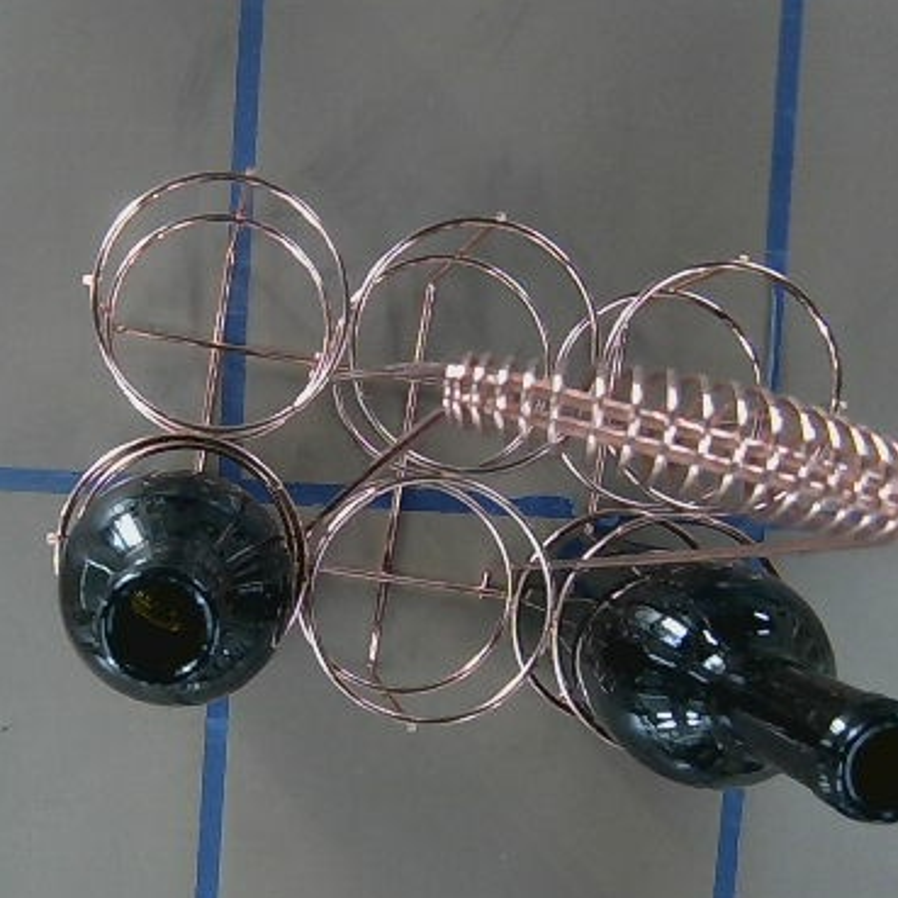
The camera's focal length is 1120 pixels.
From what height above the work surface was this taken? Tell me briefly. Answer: The camera is at 0.49 m.
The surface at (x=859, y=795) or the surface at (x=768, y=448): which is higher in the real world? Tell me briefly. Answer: The surface at (x=768, y=448) is higher.
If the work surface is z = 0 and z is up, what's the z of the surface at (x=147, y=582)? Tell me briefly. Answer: Its height is 0.25 m.
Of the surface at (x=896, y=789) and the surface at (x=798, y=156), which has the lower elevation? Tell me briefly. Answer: The surface at (x=798, y=156) is lower.
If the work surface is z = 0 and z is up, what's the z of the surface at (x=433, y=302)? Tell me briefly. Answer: Its height is 0.00 m.
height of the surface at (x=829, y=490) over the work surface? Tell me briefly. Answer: Its height is 0.32 m.
